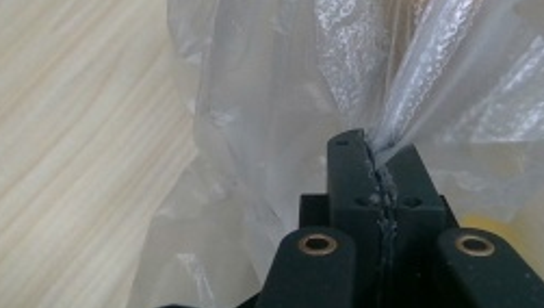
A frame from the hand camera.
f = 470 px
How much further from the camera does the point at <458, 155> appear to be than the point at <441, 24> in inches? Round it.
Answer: 1 inch
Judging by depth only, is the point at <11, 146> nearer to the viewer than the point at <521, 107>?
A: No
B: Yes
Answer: A
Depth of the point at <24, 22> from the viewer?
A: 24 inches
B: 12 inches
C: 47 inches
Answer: B
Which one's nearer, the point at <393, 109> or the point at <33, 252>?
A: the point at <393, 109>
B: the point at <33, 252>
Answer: A
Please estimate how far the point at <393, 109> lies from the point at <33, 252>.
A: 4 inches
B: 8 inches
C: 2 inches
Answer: B
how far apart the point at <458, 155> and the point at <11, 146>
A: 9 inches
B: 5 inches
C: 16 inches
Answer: A
